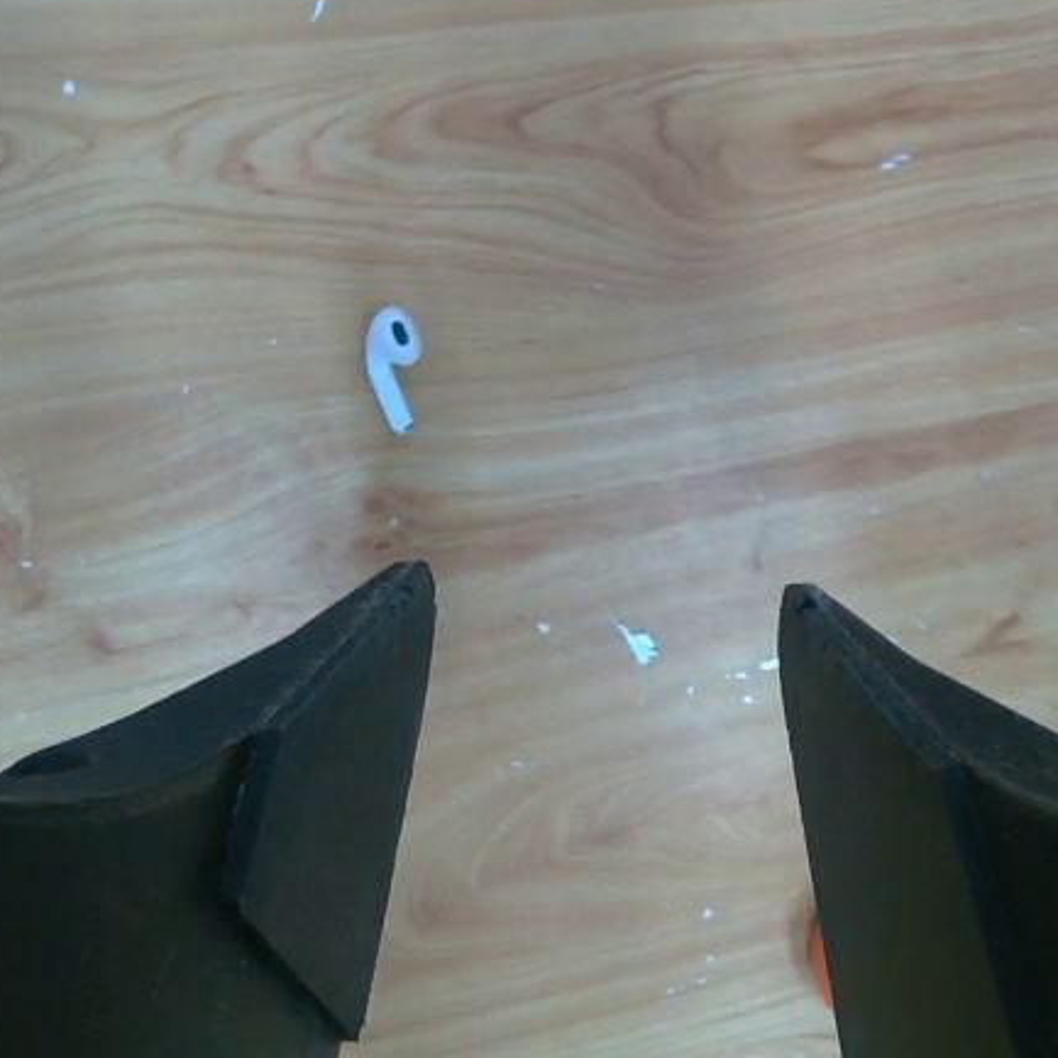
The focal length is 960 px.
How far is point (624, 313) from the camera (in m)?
0.268
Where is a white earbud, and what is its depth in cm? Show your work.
Position in the image: (389, 338)
Edges: (385, 415), (398, 308)
Apparent size = sqrt((398 - 385)**2 + (415 - 308)**2) = 108 px
Physical size ~ 2.8 cm
Depth = focal length * physical size / apparent size = 960 * 2.8 / 108 = 24.9 cm
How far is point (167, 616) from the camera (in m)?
0.249
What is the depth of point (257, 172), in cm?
24.5
